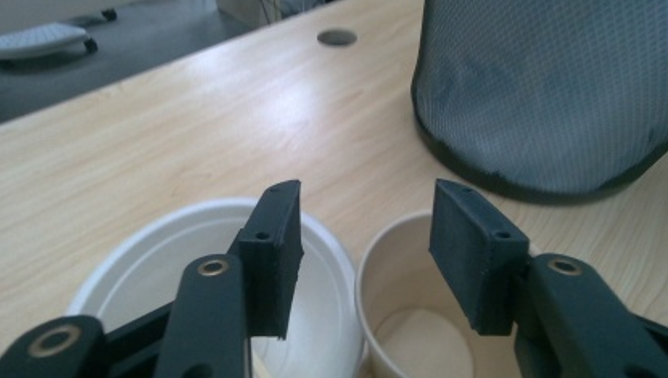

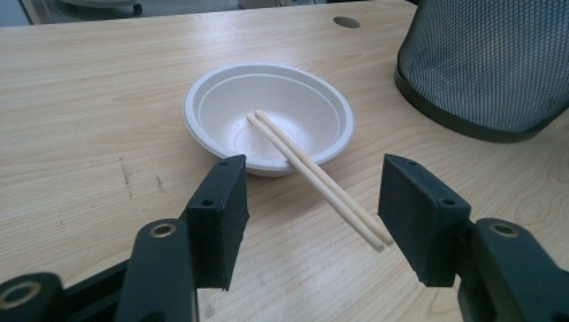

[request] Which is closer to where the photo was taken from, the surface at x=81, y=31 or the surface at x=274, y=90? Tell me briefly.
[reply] Looks like the surface at x=274, y=90.
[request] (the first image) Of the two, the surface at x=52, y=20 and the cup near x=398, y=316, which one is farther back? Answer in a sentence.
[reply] The surface at x=52, y=20 is further away.
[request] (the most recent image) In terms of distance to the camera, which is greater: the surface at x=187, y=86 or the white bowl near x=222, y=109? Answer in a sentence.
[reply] The surface at x=187, y=86 lies farther out.
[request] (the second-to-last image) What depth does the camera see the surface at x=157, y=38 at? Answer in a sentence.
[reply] Its depth is about 66.6 inches.
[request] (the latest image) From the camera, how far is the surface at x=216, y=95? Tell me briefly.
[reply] About 9.6 inches.
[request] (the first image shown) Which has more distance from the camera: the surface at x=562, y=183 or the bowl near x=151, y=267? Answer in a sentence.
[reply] The surface at x=562, y=183 sits farther back.
